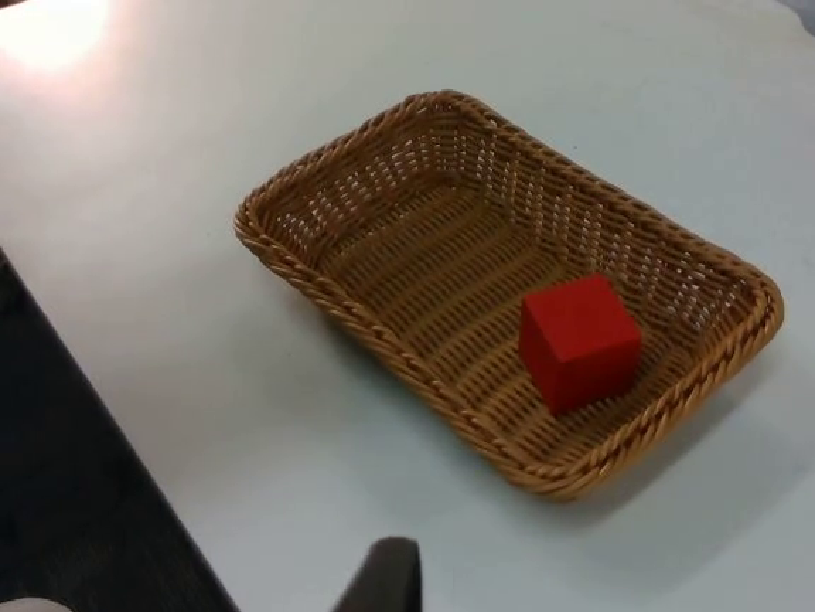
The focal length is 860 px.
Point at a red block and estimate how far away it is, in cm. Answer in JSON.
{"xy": [580, 339], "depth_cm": 44.8}
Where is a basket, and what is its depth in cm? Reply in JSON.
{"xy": [416, 227], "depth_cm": 58.4}
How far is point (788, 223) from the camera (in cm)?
60.3
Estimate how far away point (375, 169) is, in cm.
58.2
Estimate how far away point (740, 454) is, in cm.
47.3
